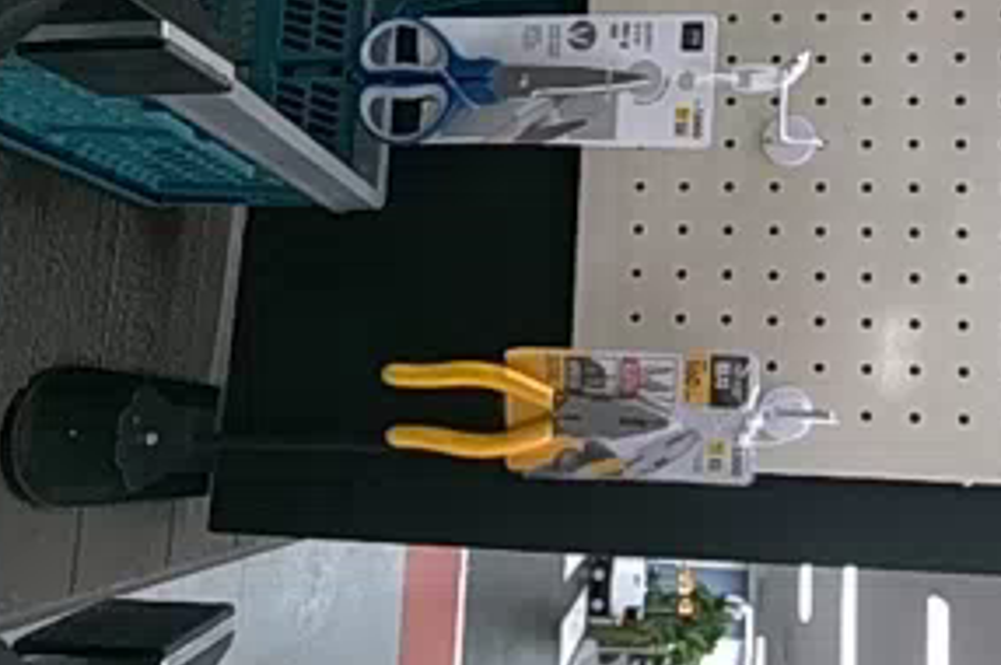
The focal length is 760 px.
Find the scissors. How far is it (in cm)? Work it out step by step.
Position in the image: (432, 82)
Opposite edges: (365, 80), (649, 80)
Size in pixels = 649 - 365 = 284 px
True size: about 16.4 cm
Distance from the camera = focal length * true size / size in pixels = 760 * 16.4 / 284 = 43.9 cm
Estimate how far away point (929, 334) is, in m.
0.468
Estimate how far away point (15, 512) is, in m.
0.395
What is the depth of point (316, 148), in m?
0.372
